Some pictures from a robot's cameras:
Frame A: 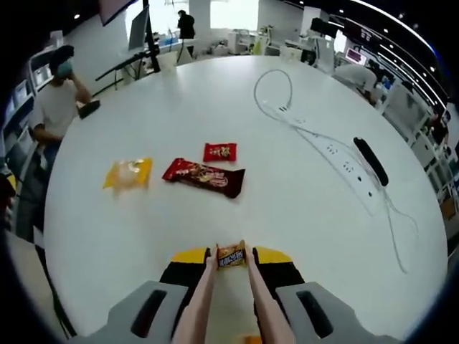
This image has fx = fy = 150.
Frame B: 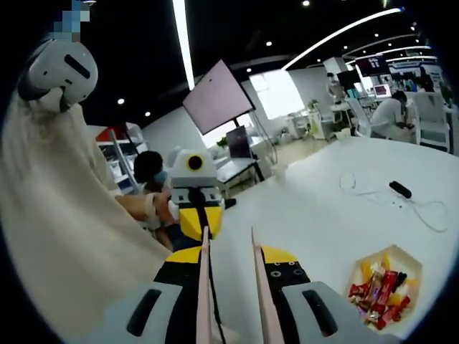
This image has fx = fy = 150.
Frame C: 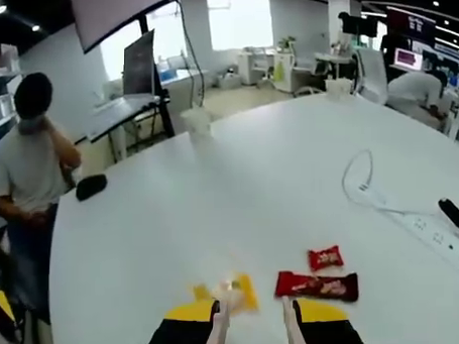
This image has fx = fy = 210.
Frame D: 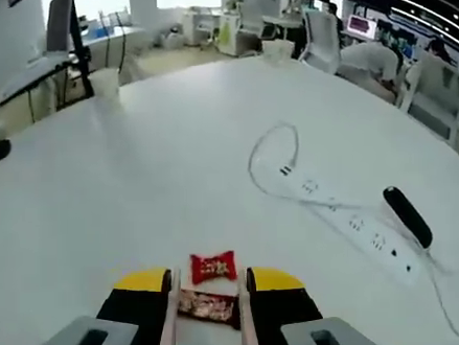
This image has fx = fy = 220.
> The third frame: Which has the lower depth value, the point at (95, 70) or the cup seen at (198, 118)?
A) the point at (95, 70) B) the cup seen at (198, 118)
B
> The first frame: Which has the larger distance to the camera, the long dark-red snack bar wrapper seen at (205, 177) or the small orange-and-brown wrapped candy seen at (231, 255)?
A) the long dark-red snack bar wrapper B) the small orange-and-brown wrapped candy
A
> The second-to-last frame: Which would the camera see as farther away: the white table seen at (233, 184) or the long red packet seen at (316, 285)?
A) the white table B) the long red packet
A
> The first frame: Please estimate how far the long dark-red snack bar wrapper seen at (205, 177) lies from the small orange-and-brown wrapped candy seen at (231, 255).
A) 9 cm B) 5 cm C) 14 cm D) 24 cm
A
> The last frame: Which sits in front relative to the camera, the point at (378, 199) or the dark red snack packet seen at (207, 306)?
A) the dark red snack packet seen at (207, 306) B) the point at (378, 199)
A
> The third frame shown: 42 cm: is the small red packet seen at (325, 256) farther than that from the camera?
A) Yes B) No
B
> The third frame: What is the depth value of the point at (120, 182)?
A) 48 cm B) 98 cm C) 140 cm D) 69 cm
A
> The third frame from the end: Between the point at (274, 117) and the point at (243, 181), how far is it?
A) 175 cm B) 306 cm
B
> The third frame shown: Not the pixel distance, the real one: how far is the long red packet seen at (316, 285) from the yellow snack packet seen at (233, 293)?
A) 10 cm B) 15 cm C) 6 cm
A
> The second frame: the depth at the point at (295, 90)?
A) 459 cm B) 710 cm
A
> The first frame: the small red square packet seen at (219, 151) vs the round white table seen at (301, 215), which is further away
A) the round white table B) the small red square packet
B
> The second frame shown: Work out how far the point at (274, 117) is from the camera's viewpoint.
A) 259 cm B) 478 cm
B
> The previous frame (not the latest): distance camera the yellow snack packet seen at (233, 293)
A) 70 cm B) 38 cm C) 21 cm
C
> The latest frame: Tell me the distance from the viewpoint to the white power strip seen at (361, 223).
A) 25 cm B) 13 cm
A
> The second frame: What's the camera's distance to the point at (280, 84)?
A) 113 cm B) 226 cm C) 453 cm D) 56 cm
C
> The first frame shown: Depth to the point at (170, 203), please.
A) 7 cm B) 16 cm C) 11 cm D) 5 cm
B
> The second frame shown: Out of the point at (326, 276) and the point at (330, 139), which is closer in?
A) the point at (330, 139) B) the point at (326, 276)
B
